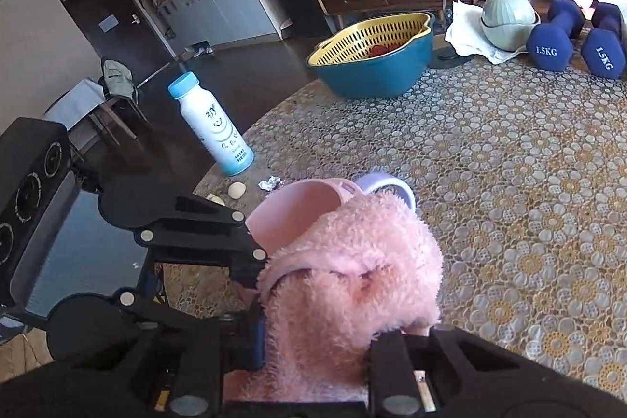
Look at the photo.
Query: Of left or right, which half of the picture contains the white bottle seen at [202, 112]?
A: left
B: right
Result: A
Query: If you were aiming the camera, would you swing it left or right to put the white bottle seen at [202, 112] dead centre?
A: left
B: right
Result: A
